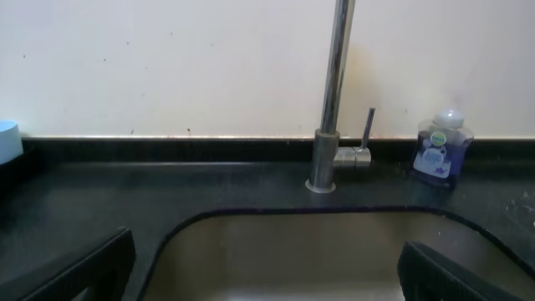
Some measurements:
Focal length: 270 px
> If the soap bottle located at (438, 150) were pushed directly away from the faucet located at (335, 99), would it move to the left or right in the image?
Right.
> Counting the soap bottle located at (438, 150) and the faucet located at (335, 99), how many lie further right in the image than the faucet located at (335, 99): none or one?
One.
